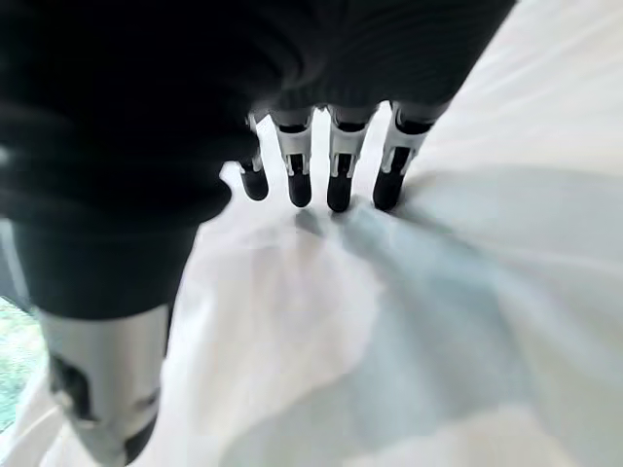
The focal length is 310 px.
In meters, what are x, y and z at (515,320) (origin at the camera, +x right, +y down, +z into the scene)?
(0.096, 0.031, 0.135)

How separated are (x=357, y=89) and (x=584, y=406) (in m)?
0.14

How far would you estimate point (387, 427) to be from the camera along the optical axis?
12.9cm

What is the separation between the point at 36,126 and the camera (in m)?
0.05

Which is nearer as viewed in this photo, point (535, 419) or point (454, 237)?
point (535, 419)

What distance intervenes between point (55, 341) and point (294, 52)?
0.08 metres

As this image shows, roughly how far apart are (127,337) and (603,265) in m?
0.19

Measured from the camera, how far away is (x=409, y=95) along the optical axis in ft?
0.29

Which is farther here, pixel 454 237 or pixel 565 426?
pixel 454 237

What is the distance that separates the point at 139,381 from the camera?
81mm

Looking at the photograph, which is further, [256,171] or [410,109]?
[256,171]

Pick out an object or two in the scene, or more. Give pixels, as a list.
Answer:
- rumpled cloth (438, 322)

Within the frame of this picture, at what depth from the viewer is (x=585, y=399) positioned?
11.1cm

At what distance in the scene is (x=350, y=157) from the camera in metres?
0.15

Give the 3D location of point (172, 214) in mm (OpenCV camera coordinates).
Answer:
(-25, -7, 63)

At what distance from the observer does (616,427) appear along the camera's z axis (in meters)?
0.10

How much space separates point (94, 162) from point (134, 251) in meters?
0.02

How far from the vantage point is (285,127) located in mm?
138
